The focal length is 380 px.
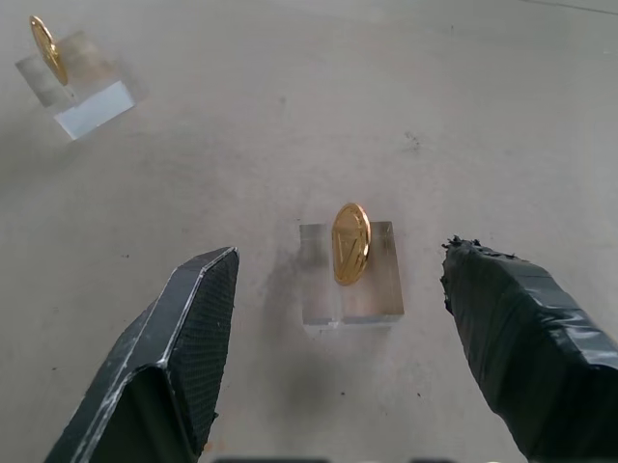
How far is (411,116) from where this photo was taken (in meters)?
0.17

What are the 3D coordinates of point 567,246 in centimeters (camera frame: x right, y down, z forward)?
(9.9, 1.1, 13.7)

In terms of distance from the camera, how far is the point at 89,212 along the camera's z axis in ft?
0.47

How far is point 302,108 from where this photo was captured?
6.67 inches

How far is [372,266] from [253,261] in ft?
0.14

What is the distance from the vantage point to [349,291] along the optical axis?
0.13 metres

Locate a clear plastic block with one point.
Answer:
[372, 297]

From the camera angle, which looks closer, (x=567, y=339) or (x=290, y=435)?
(x=567, y=339)

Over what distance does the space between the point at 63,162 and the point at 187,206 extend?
0.194ft

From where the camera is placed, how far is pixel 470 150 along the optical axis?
0.16m

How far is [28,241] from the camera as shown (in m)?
0.14

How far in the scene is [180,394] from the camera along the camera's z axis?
0.06m

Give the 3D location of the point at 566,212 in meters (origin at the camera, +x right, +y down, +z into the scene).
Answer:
(0.103, -0.002, 0.144)

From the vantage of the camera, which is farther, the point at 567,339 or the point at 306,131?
the point at 306,131

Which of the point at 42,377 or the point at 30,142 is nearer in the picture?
the point at 42,377

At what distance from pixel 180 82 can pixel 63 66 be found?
5.6 centimetres

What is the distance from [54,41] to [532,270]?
223mm

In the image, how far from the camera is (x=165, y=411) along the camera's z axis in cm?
6.2
